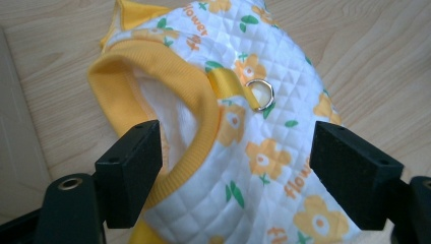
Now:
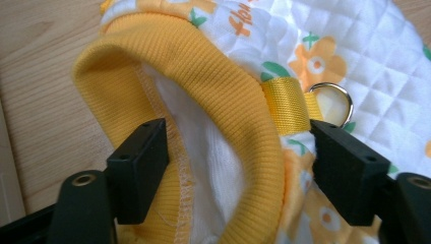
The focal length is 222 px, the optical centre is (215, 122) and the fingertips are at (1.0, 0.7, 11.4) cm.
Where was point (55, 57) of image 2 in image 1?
[65, 76]
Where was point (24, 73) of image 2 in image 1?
[42, 87]
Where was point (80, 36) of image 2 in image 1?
[84, 61]
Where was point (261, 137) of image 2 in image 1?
[206, 99]
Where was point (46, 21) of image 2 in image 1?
[57, 52]
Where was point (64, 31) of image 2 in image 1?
[71, 58]
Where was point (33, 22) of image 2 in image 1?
[47, 53]
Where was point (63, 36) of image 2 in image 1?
[71, 61]
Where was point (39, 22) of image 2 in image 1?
[52, 53]
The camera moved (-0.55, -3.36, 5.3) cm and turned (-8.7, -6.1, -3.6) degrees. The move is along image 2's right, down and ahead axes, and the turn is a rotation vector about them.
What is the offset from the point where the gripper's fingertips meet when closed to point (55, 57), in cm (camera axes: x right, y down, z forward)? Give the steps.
Match in image 1: (65, 76)
Lens distortion: small
With the camera's turn undone = (65, 76) rotated by (8.7, 6.1, 3.6) degrees = (95, 35)
Parallax in x = 95 - 55 = 40 px
Pixels from centre = 95 - 215 = -120 px
Depth = (focal length × move right - pixels from centre × move ahead) / parallax = (222 × (-0.55) - (-120) × 5.3) / 40 = (-122.1 - (-636)) / 40 = 513.9 / 40 = 12.8 cm
Right of the camera ≈ -9.4 cm
Down from the camera ≈ -3.8 cm
Offset = (right, down, depth) - fingertips = (-9.4, -3.8, 12.8) - (1.0, 0.7, 11.4) = (-10.4, -4.5, 1.4) cm
Between the fingers? no
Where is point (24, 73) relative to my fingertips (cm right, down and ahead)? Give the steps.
Match in image 1: (42, 87)
Lens distortion: small
With the camera's turn undone = (42, 87) rotated by (8.7, 6.1, 3.6) degrees = (75, 45)
Parallax in x = 75 - 24 = 51 px
Pixels from centre = 75 - 215 = -140 px
Depth = (focal length × move right - pixels from centre × move ahead) / parallax = (222 × (-0.55) - (-140) × 5.3) / 51 = (-122.1 - (-742)) / 51 = 619.9 / 51 = 12.2 cm
Right of the camera = (x - centre x) × depth / focal length = (24 - 215) × 12.2 / 222 = -10.5 cm
Down from the camera = (y - centre y) × depth / focal length = (73 - 122) × 12.2 / 222 = -2.7 cm
Offset = (right, down, depth) - fingertips = (-10.5, -2.7, 12.2) - (1.0, 0.7, 11.4) = (-11.5, -3.4, 0.8) cm
Between the fingers? no
